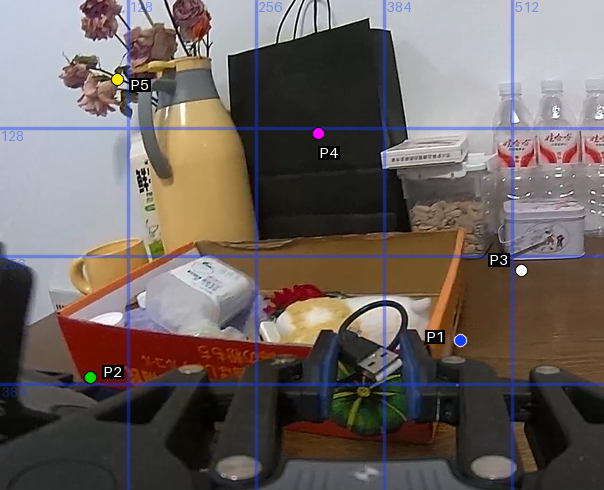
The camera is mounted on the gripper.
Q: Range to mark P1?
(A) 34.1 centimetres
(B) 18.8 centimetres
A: A
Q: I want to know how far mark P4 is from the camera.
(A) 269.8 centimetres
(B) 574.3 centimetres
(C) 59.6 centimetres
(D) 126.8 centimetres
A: C
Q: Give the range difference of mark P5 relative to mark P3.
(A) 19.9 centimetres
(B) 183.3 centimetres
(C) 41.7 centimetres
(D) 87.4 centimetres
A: A
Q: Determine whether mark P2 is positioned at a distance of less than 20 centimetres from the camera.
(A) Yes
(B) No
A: B
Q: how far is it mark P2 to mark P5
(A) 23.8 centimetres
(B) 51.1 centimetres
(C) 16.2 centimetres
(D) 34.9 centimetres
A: B
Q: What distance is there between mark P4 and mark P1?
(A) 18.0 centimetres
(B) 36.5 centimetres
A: B
